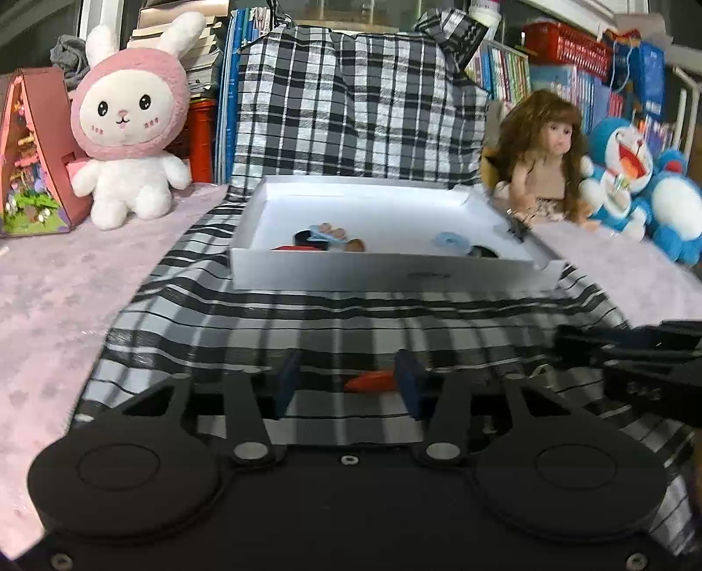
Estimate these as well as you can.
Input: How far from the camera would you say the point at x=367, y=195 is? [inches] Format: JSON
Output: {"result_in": 17.6}
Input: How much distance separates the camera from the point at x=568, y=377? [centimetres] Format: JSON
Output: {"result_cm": 18.4}
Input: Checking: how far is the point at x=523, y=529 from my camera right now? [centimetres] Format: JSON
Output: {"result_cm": 3.5}
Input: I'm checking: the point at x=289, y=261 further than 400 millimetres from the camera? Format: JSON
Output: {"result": false}
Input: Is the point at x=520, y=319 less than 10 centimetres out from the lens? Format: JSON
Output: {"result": false}
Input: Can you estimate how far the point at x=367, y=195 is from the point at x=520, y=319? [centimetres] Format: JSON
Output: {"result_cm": 28.1}
